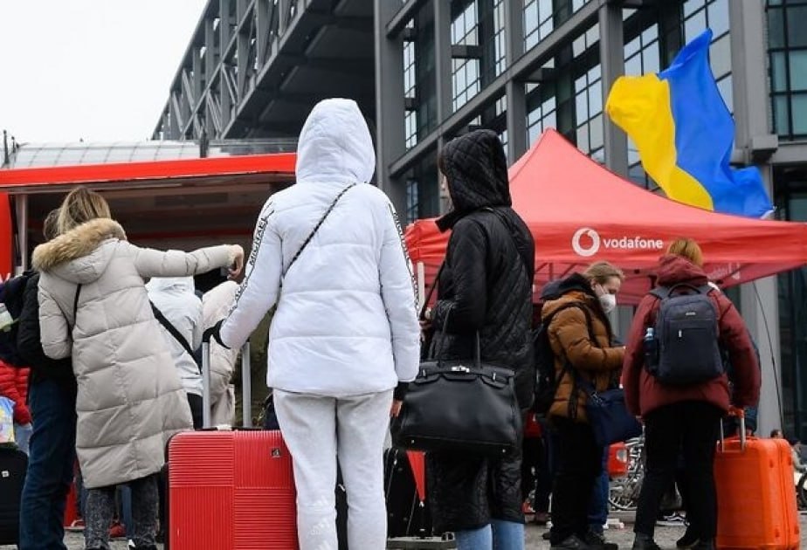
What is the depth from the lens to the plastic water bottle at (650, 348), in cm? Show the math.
Edge pixels: (650, 326), (652, 369)
True size across the line of sight ~ 24.3 cm
Size in pixels = sqrt((652 - 650)**2 + (369 - 326)**2) = 43 px
Focal length ~ 1270 px
Depth = focal length * true size / size in pixels = 1270 * 24.3 / 43 = 717.7 cm
